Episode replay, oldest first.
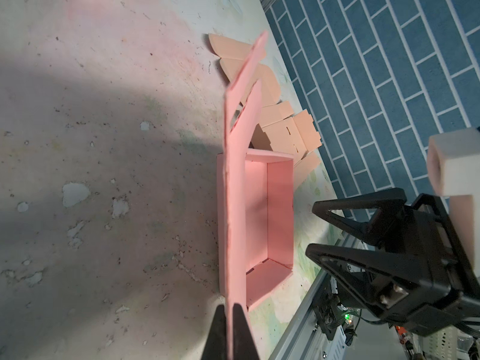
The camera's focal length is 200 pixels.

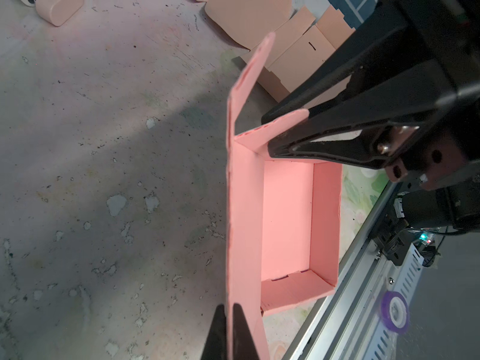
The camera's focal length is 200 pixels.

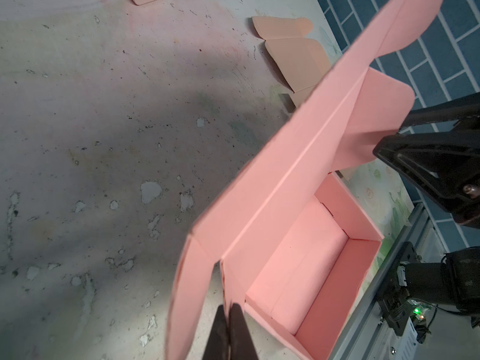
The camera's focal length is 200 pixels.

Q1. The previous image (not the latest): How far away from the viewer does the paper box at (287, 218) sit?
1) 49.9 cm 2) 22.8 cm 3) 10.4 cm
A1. 2

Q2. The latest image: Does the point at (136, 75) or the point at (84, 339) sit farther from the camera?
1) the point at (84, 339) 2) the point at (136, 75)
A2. 2

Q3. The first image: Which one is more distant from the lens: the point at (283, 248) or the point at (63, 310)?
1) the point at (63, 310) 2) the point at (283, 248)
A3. 2

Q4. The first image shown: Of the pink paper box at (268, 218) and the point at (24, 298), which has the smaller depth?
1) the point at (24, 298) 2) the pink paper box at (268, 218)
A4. 1

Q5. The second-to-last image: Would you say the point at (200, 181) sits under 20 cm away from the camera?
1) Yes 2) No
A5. 2

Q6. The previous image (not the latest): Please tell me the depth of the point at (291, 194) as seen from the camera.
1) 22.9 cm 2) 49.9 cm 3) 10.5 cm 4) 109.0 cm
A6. 1

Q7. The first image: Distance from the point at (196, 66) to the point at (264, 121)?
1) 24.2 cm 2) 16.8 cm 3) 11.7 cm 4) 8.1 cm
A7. 2

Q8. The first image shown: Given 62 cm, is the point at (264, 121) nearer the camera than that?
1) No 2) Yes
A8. 2

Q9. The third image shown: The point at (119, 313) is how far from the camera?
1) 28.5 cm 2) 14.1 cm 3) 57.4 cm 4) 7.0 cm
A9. 2

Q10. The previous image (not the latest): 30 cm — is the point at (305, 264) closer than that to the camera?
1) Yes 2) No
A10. 1

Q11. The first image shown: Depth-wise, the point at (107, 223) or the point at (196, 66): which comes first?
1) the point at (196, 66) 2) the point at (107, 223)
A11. 2

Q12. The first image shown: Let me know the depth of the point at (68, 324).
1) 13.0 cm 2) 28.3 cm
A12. 1

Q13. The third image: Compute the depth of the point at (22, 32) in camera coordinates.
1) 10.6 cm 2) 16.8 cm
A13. 2

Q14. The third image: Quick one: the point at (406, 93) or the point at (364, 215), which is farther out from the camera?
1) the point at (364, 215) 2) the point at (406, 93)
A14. 1

